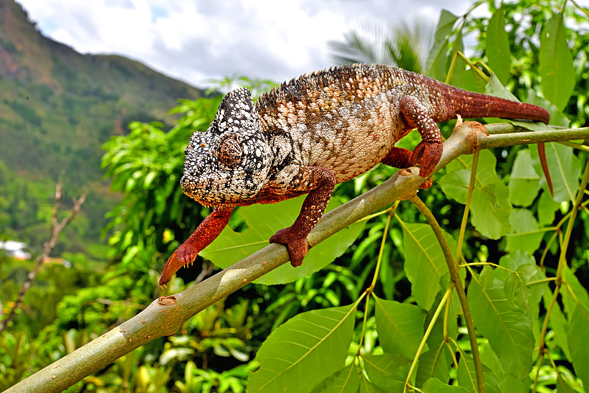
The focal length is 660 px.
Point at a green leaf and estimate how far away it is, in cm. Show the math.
Location: (267, 228)
Opposite edges: (199, 253), (357, 235)
Size in the image = sqrt((357 - 199)^2 + (253 - 235)^2) = 159 px
Real size: about 10.8 cm
Depth = focal length * real size / size in the image = 660 * 10.8 / 159 = 44.8 cm
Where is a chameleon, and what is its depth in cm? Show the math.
Location: (318, 144)
Opposite edges: (185, 191), (542, 108)
Size in the image = sqrt((542 - 185)^2 + (191 - 108)^2) = 367 px
Real size: about 20.3 cm
Depth = focal length * real size / size in the image = 660 * 20.3 / 367 = 36.5 cm
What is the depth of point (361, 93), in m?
0.375
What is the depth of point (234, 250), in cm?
43.9
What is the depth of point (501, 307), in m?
0.471
